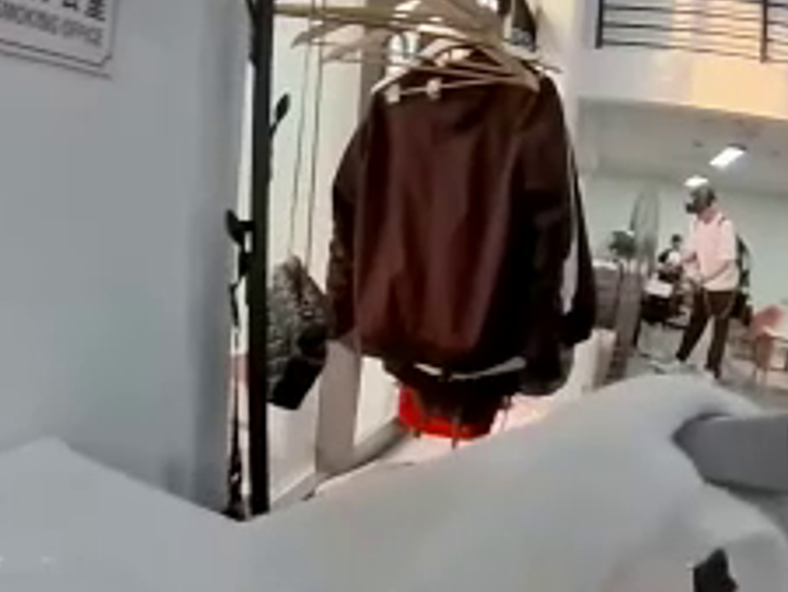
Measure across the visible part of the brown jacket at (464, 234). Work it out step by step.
Actual size ≈ 63.9 cm
Endpoints: (457, 373), (472, 89)
Apparent size = sqrt((472 - 457)^2 + (373 - 89)^2) = 284 px
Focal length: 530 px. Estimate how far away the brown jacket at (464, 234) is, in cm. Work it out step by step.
Distance = focal length * actual size / apparent size = 530 * 63.9 / 284 = 119.2 cm
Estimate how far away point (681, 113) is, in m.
4.094
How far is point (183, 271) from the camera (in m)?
0.611
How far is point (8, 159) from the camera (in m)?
0.407
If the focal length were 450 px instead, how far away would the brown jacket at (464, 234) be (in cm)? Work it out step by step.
Distance = focal length * actual size / apparent size = 450 * 63.9 / 284 = 101.2 cm
